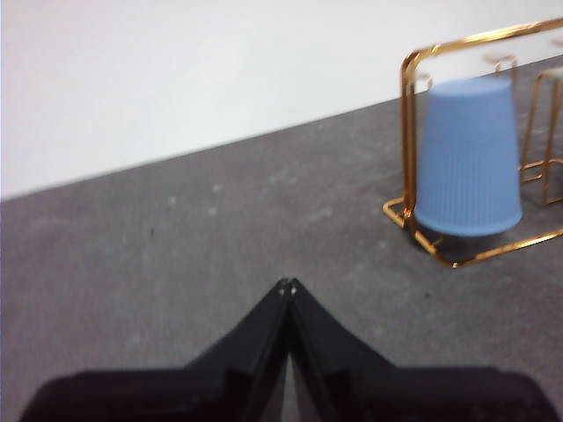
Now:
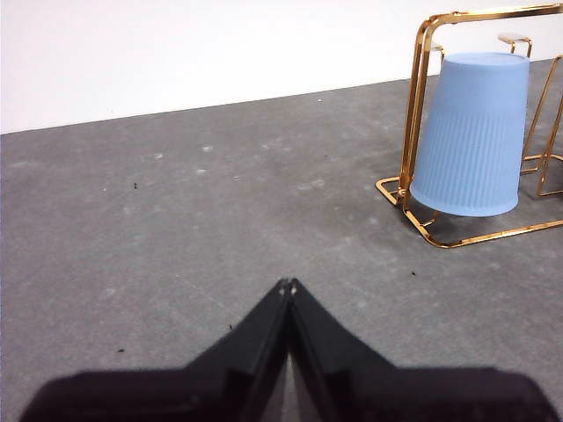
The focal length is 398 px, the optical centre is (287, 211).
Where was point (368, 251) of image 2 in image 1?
[380, 276]
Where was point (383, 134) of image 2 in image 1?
[386, 156]
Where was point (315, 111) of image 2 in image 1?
[318, 139]
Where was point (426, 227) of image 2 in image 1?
[436, 245]
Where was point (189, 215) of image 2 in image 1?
[205, 256]
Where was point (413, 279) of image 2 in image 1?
[426, 301]
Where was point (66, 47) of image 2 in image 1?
[77, 106]
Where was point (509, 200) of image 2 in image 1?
[511, 216]
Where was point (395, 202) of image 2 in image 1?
[402, 225]
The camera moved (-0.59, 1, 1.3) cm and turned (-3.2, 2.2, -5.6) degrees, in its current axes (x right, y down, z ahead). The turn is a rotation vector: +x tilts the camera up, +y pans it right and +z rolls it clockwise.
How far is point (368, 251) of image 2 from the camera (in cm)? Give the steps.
Match in image 1: (380, 276)
Lens distortion: small
Corrected for the turn = (380, 276) rotated by (3.2, -2.2, 5.6) degrees = (358, 261)
Disparity in x = 358 - 368 = -10 px
Pixels from centre = 358 - 287 = 71 px
Depth = (focal length × move right - pixels from centre × move ahead) / disparity = (398 × (-0.59) - 71 × 1.3) / (-10) = (-234.82 - 92.3) / (-10) = -327.12 / (-10) = 32.7 cm
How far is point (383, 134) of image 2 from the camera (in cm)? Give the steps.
Match in image 1: (386, 156)
Lens distortion: small
Corrected for the turn = (386, 156) rotated by (3.2, -2.2, 5.6) degrees = (377, 143)
Disparity in y = 143 - 134 = 9 px, too small to triangulate
Estimated depth ≈ 54.4 cm
